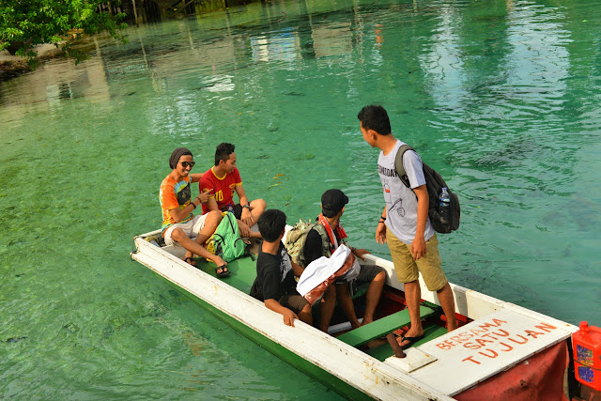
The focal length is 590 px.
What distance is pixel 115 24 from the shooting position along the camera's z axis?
19.2 metres

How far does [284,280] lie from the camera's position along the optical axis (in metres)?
4.94

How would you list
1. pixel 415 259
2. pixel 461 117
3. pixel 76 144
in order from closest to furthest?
pixel 415 259 < pixel 461 117 < pixel 76 144

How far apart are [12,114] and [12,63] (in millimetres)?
9544

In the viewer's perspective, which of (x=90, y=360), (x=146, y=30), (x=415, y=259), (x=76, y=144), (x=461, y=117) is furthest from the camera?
(x=146, y=30)

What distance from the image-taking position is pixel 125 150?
479 inches

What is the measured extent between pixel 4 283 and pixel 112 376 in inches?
110

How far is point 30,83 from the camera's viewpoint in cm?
2238

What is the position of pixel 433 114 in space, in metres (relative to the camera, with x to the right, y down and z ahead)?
(2.57, -1.67, 11.48)

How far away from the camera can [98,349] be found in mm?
5730

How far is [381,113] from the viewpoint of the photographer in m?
4.10

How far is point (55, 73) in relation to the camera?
23672 millimetres

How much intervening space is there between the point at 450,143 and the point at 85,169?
267 inches

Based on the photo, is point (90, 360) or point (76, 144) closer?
point (90, 360)

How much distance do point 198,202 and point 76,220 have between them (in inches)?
129

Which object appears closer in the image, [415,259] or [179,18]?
[415,259]

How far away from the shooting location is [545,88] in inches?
468

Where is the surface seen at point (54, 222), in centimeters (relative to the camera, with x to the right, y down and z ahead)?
(-372, 33, 900)

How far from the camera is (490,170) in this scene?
28.2 ft

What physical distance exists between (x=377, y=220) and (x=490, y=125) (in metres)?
4.02

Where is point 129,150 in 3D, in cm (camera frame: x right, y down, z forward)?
(-350, -102, 1212)

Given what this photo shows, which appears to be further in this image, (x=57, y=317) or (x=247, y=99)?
(x=247, y=99)

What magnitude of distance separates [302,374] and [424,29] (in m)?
17.1
